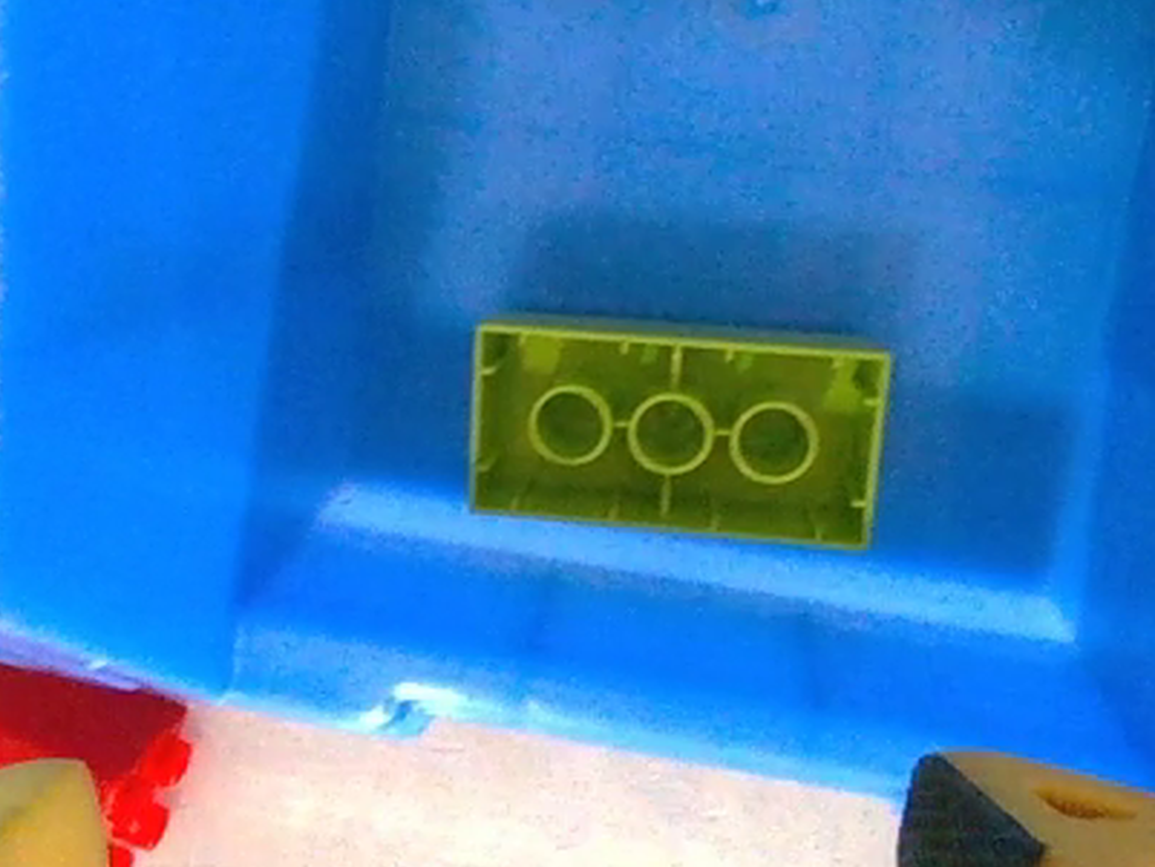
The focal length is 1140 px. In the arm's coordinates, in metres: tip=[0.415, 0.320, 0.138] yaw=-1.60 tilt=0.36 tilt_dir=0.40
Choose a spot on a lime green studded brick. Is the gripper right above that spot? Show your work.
Lime green studded brick: at (672, 433)
Where the gripper would land: (585, 545)
Offset right in the picture: about 0.014 m
Offset up in the picture: about 0.016 m
Picture right, in the arm's axes = (cos(yaw), sin(yaw)) = (cos(-1.60), sin(-1.60)) = (-0.029, -1.000)
Picture up, in the arm's axes = (-sin(yaw), cos(yaw)) = (1.000, -0.029)
Move = offset right * picture right + offset up * picture up = 0.014 * (-0.029, -1.000) + 0.016 * (1.000, -0.029) = (0.016, -0.014) m
New position = tip + move = (0.415, 0.320) + (0.016, -0.014) = (0.431, 0.306) m
Length of the move = sqrt(0.016^2 + (-0.014)^2) = 0.021 m
Lined up (within 0.02 m)? 0.021 >= 0.02, so no
